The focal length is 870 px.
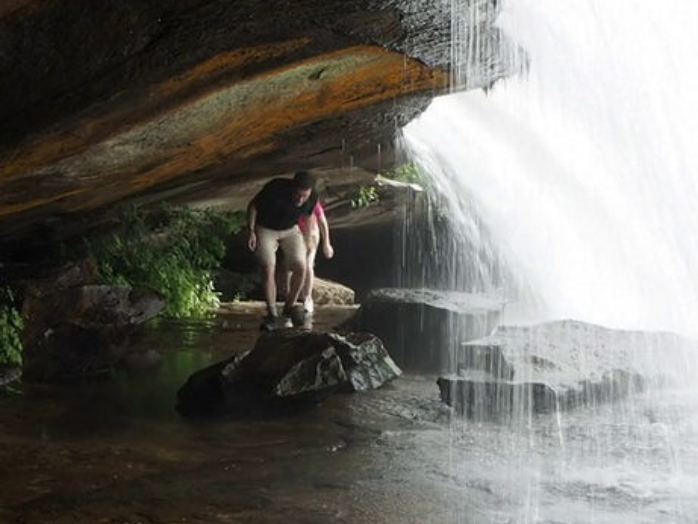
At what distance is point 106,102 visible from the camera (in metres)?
5.11

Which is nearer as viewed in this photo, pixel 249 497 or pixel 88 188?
pixel 249 497

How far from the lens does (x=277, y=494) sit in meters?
4.72

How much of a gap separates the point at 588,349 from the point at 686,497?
3.29 m

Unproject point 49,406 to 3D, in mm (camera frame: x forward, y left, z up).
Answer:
(6771, 2300, -1110)

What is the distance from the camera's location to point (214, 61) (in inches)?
199

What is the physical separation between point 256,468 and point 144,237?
313 inches

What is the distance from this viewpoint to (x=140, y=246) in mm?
12722

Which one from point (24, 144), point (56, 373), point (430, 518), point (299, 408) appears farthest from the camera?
point (56, 373)

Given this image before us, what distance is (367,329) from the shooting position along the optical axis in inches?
419

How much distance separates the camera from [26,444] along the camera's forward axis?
561 cm

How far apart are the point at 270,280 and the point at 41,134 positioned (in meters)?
5.51

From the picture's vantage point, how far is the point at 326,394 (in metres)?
7.11

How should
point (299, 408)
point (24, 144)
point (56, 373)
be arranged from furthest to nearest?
point (56, 373), point (299, 408), point (24, 144)

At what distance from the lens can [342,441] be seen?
5968mm

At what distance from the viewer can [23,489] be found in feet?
15.4

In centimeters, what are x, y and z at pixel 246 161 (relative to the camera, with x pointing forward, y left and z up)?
(873, 103, 100)

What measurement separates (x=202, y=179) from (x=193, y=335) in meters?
2.51

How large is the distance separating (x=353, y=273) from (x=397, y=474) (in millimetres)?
12567

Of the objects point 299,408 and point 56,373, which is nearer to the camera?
point 299,408

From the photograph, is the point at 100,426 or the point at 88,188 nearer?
the point at 100,426

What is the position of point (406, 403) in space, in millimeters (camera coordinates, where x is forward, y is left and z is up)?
(7347, -486, -1194)

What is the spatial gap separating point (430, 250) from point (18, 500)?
41.8 feet
